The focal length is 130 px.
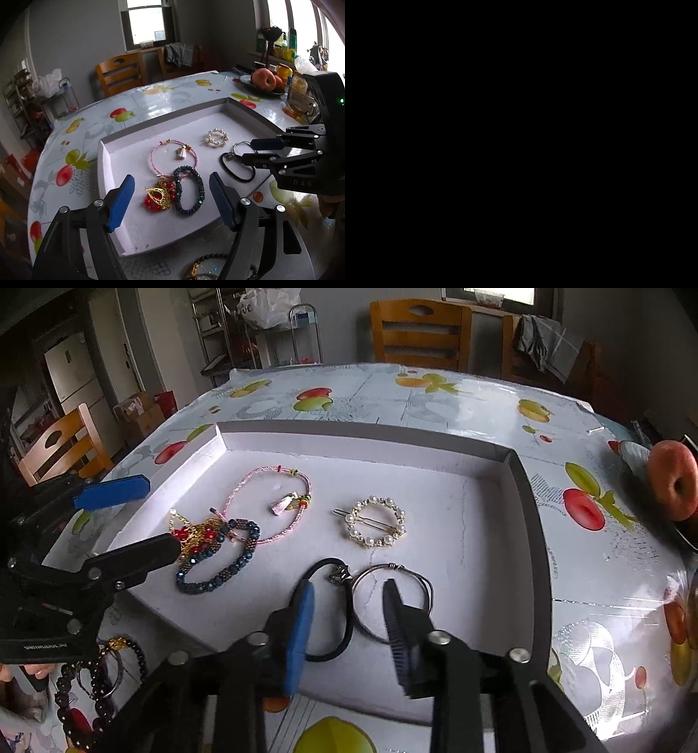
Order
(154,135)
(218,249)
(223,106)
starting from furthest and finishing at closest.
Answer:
(223,106), (154,135), (218,249)

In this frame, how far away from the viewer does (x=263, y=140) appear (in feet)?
0.532

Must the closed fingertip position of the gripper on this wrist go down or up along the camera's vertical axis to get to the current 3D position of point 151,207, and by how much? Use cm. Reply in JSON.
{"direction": "down", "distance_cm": 4.4}

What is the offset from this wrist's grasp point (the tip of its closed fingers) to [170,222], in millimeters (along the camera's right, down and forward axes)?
(-3, 59, 4)

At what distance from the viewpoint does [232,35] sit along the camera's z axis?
0.803 metres

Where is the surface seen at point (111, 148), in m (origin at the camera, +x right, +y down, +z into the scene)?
(-0.113, 0.012, 0.225)

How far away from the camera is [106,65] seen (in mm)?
861

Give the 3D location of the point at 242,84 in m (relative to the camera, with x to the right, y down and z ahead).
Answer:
(0.287, -0.236, 0.450)

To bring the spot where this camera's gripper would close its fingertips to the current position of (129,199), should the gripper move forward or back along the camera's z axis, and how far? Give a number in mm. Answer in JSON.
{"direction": "back", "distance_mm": 35}

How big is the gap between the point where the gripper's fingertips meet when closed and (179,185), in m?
0.042

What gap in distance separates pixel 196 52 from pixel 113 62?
2.386 feet

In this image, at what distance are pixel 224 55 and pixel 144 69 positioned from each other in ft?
2.555

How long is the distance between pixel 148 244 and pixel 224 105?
1.001ft

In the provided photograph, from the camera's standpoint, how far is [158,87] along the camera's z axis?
46.7cm

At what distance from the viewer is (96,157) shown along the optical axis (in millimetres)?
230

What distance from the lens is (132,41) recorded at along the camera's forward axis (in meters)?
0.938

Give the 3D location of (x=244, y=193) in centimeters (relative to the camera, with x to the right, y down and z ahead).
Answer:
(9.5, 6.8, 14.9)

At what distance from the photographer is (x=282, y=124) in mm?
248

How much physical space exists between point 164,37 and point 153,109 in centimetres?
119.9

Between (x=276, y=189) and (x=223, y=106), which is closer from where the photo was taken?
(x=276, y=189)

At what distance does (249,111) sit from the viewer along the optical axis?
0.243m

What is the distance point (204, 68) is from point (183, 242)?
1296 millimetres

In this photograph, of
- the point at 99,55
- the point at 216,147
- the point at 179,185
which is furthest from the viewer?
the point at 99,55

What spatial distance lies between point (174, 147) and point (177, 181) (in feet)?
0.235

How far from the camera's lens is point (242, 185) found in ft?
0.519

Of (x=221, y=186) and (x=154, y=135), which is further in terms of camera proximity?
(x=154, y=135)

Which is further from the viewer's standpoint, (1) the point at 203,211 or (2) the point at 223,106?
(2) the point at 223,106
